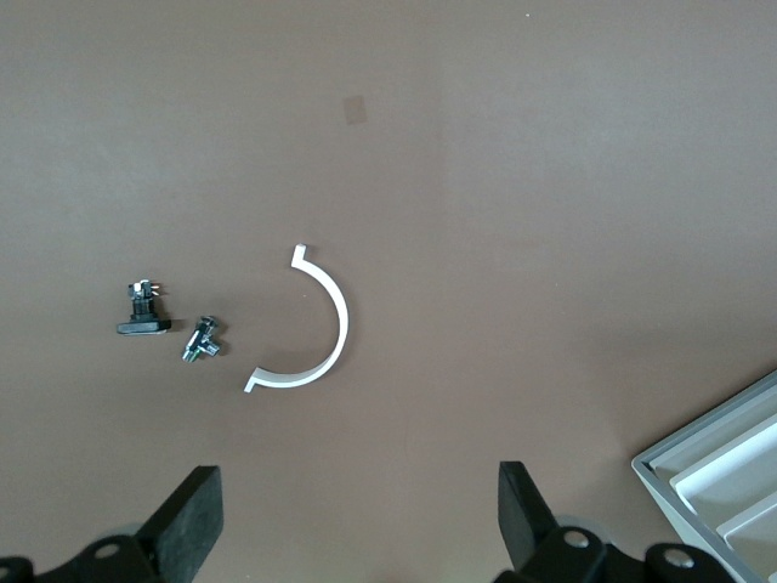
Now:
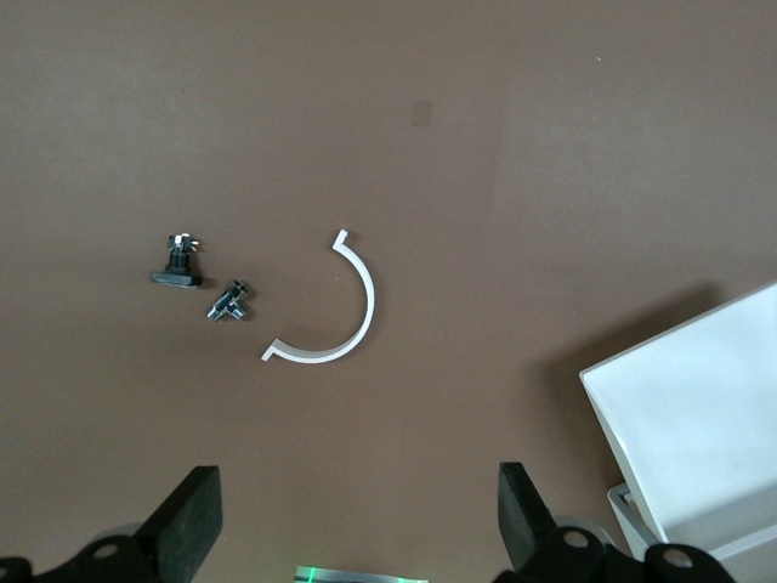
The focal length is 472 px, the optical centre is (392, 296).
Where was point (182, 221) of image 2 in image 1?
[138, 267]
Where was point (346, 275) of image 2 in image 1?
[313, 290]
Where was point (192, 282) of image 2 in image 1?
[160, 327]
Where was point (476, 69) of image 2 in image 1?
[401, 53]
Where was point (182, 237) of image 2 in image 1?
[141, 284]
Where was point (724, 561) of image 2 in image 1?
[760, 520]
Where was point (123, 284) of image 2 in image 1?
[94, 342]
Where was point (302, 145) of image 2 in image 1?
[241, 167]
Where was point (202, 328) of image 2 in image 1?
[179, 371]
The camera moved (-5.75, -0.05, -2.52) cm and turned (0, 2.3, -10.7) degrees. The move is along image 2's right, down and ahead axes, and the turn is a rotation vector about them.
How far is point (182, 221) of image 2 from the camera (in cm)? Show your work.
In image 1: (138, 267)
Lens distortion: small
Corrected for the turn = (138, 267) rotated by (0, -2.3, 10.7) degrees = (123, 217)
Disparity in x = 123 - 182 = -59 px
Pixels from centre = 123 - 392 = -269 px
Depth = (focal length * move right - pixels from centre * move ahead) / disparity = (472 * (-5.75) - (-269) * (-2.52)) / (-59) = (-2714 - 677.88) / (-59) = -3391.88 / (-59) = 57.5 cm
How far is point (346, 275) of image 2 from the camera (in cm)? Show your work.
In image 1: (313, 290)
Lens distortion: small
Corrected for the turn = (313, 290) rotated by (0, -2.3, 10.7) degrees = (296, 274)
Disparity in x = 296 - 346 = -50 px
Pixels from centre = 296 - 392 = -96 px
Depth = (focal length * move right - pixels from centre * move ahead) / disparity = (472 * (-5.75) - (-96) * (-2.52)) / (-50) = (-2714 - 241.92) / (-50) = -2955.92 / (-50) = 59.1 cm
